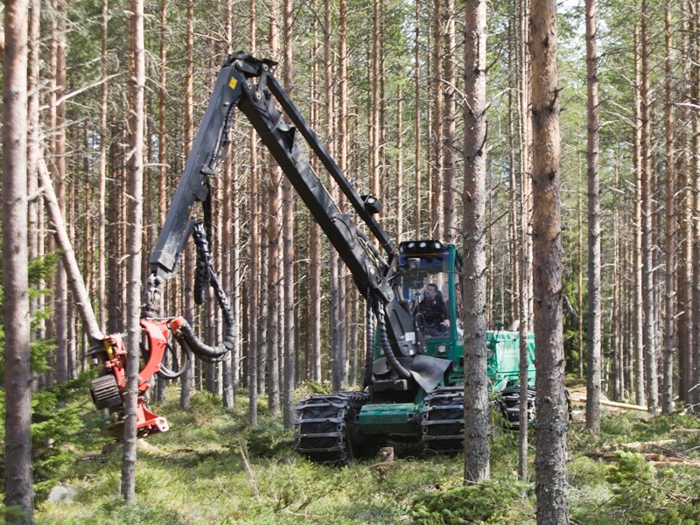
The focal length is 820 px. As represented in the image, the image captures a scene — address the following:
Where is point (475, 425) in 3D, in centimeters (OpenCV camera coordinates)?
(154, 200, 1006)

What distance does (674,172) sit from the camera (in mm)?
20913

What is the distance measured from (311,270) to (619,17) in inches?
458

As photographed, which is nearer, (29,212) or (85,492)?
(85,492)

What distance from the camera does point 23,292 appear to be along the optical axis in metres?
8.07

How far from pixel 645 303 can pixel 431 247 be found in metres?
10.4

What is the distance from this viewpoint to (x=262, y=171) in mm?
28503

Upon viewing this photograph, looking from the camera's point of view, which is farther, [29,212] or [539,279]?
[29,212]

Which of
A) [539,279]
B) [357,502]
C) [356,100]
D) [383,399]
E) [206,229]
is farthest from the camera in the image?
[356,100]

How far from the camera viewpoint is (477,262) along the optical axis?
10.3m

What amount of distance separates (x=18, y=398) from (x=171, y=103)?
2238 centimetres

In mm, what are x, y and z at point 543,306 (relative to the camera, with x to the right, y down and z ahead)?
(1684, 384, 7135)

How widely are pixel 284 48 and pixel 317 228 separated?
4.27 meters

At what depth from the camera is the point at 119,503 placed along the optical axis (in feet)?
36.8

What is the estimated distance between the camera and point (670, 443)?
14.4 metres

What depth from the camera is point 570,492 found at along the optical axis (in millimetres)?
9769

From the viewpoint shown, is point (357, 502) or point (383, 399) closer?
point (357, 502)

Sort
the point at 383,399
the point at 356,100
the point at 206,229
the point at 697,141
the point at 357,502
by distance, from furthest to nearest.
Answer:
the point at 356,100 > the point at 697,141 > the point at 383,399 > the point at 357,502 > the point at 206,229

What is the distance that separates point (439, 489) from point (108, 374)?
4.49 meters

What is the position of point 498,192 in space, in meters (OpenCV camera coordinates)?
(7.31, -3.43, 40.49)

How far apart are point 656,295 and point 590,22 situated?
20.8 m

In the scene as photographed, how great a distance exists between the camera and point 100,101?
24.9 meters

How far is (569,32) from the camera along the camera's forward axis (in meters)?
24.7
